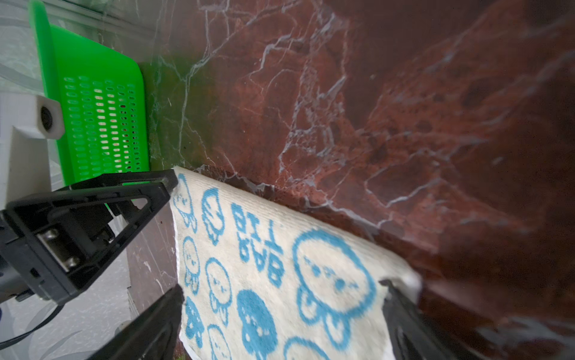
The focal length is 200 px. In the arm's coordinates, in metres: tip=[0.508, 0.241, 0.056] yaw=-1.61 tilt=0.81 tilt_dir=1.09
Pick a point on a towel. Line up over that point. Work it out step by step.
Towel: at (280, 265)
Spot straight below the gripper: (319, 264)
Error right in the picture ≈ -0.032 m
Error up in the picture ≈ -0.012 m
Picture right, in the arm's axes = (cos(yaw), sin(yaw)) = (cos(-1.61), sin(-1.61)) = (-0.039, -0.999)
Picture up, in the arm's axes = (-sin(yaw), cos(yaw)) = (0.999, -0.039)
Move = error right × picture right + error up × picture up = -0.032 × (-0.039, -0.999) + (-0.012) × (0.999, -0.039) = (-0.011, 0.032) m
Target = tip + move = (0.508, 0.241) + (-0.011, 0.032) = (0.497, 0.273) m
Length of the move = √((-0.011)² + 0.032²) = 0.034 m
Already lined up (within 0.02 m)? 0.034 ≥ 0.02, so no
